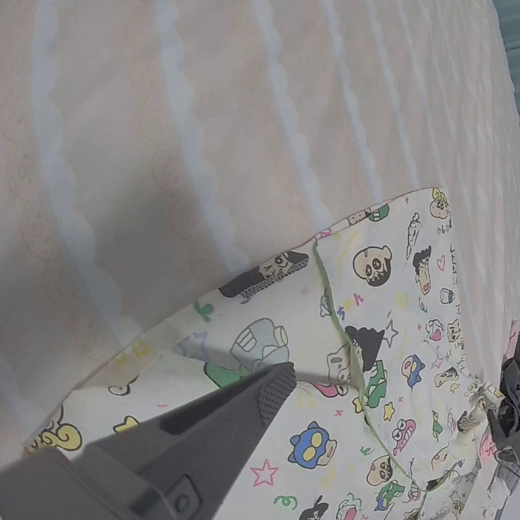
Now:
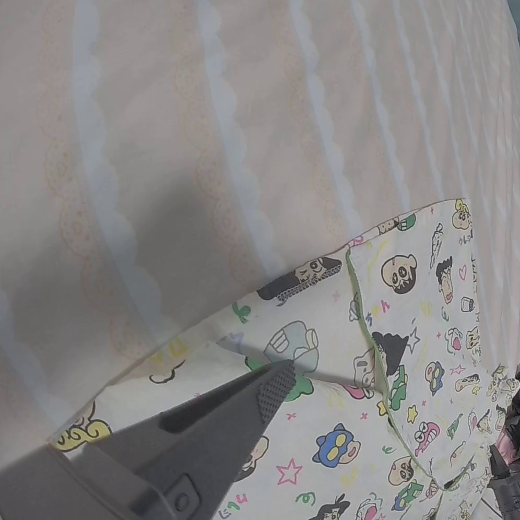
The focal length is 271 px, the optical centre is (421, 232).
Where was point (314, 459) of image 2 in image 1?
[289, 459]
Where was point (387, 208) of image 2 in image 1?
[357, 199]
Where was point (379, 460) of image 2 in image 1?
[358, 460]
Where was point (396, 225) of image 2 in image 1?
[367, 216]
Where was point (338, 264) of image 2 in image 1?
[304, 258]
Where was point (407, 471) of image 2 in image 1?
[386, 471]
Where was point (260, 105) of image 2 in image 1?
[219, 96]
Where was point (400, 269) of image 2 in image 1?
[374, 261]
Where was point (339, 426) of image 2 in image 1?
[313, 424]
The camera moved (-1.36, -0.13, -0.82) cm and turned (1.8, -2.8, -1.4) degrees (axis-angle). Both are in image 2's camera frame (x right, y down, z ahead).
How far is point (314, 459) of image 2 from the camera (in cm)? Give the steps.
Same point in image 1: (289, 459)
Lens distortion: too large to triangulate
Estimated depth ≈ 16.9 cm
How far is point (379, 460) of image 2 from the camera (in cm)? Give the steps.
Same point in image 1: (358, 460)
Lens distortion: too large to triangulate
Estimated depth ≈ 22.8 cm
